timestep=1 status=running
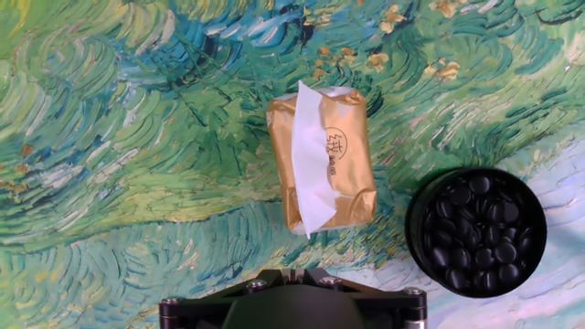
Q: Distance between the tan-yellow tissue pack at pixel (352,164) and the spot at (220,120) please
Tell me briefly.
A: Best guess: 6.0 in.
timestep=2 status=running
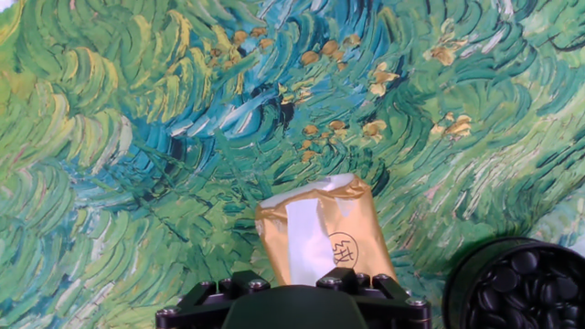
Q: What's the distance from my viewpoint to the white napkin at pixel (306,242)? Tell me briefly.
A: Somewhere near 11.9 in.
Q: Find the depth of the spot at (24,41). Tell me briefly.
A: I'd say 14.6 in.
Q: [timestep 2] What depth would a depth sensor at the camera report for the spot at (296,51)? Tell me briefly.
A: That's 14.8 in.
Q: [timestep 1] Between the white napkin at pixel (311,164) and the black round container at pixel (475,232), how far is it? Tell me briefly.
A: About 7.1 in, straight-line.
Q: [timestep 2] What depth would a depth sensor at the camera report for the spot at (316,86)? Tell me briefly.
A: 14.8 in, roughly.
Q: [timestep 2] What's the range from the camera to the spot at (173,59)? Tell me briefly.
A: 14.7 in from the camera.
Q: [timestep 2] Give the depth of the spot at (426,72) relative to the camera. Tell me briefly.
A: Its depth is about 14.9 in.
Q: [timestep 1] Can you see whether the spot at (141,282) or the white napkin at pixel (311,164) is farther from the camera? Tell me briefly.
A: The spot at (141,282) lies farther out.
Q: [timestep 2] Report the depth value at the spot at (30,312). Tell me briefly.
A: Somewhere near 14.5 in.
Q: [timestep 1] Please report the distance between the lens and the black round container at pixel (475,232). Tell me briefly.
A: 15.9 in from the camera.
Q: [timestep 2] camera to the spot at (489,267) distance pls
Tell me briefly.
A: Around 13.1 in.
